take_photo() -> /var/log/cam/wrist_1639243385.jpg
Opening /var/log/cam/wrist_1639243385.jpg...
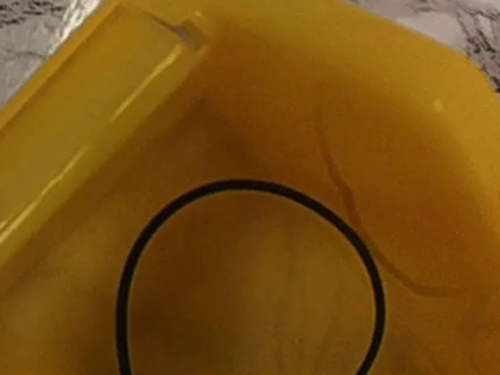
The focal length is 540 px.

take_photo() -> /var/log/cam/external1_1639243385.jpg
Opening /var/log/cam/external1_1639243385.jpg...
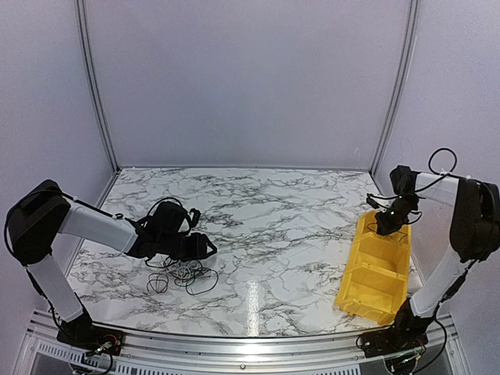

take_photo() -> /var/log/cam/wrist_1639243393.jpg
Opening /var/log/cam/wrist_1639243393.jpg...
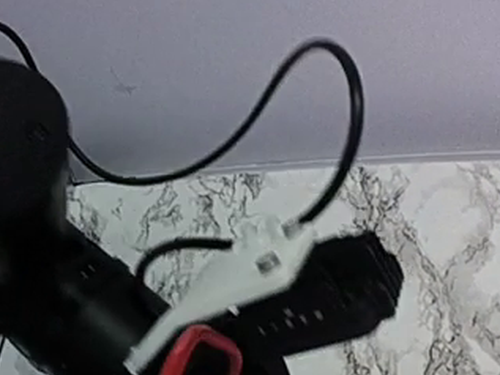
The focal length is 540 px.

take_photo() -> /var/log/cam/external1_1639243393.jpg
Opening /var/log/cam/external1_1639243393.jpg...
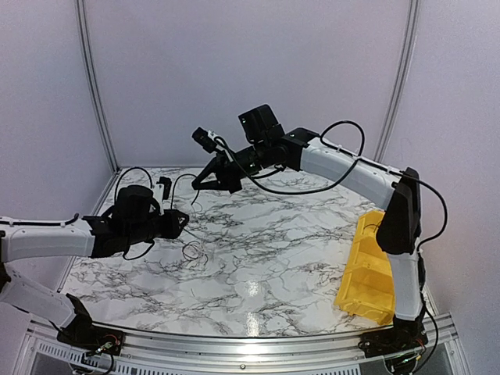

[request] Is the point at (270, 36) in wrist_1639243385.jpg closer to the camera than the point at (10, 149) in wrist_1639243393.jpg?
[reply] Yes.
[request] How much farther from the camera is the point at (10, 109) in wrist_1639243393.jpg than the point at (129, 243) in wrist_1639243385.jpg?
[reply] 0.02 m.
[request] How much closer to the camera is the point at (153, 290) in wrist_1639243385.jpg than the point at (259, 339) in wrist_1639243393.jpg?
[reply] 0.04 m.
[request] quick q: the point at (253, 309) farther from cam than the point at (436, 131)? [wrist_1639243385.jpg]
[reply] Yes.
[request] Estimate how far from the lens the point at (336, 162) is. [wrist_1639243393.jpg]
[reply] 0.63 m.
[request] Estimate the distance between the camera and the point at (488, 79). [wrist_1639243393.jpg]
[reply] 0.59 m.
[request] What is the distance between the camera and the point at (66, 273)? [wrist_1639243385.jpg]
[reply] 0.12 m.
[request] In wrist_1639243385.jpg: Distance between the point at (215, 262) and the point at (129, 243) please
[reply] 0.02 m.
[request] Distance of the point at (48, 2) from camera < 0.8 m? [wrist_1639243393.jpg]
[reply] Yes.
